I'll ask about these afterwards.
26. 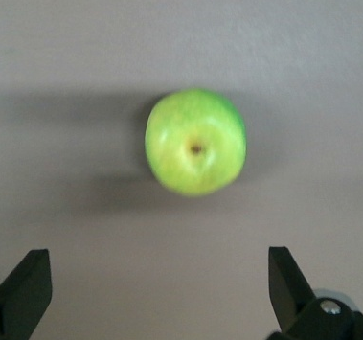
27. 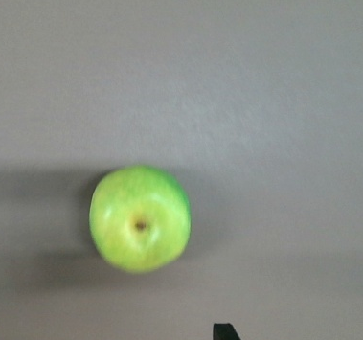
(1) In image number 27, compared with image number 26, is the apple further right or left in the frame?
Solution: left
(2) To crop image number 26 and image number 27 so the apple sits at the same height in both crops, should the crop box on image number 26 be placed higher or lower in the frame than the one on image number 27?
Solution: higher
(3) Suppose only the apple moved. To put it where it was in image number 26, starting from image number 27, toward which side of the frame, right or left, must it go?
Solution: right
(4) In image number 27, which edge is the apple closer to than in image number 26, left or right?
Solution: left
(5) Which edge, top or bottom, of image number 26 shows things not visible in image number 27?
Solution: bottom
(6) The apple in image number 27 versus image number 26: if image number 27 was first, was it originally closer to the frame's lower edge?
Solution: yes
